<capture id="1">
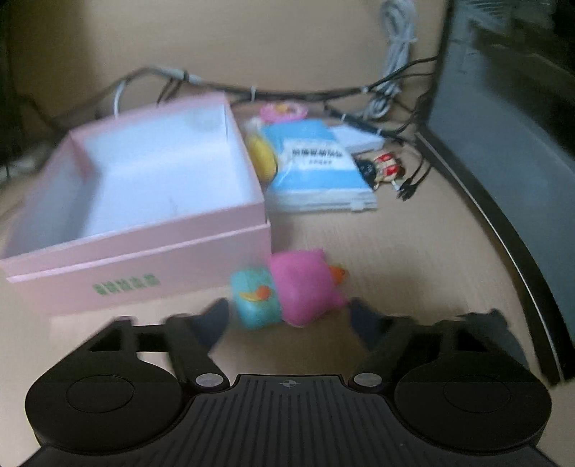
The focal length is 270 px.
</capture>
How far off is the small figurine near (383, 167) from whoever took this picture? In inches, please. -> 9.7
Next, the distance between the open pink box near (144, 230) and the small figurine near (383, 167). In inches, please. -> 8.5
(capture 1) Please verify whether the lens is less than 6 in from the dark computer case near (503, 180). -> no
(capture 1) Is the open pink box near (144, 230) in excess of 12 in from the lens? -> no
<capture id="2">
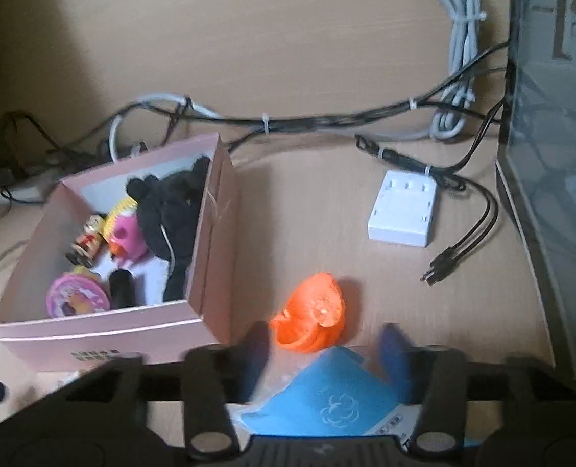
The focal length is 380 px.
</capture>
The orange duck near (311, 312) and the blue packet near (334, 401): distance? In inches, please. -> 2.8
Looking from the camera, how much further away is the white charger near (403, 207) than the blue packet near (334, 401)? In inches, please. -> 4.8
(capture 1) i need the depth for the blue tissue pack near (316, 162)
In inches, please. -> 8.4
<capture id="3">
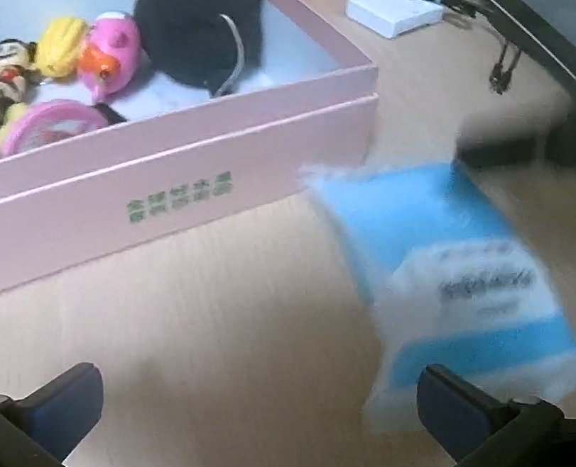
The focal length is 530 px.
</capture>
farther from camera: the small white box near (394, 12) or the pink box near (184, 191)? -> small white box
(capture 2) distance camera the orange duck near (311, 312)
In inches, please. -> 9.2
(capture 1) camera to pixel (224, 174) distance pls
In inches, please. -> 10.2
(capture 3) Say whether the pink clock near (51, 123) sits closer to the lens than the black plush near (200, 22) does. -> yes
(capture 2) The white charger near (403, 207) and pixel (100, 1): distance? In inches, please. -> 15.8
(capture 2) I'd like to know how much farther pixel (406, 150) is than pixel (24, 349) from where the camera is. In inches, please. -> 4.8
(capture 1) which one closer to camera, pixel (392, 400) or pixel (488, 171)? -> pixel (392, 400)
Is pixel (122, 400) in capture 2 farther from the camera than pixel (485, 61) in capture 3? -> no
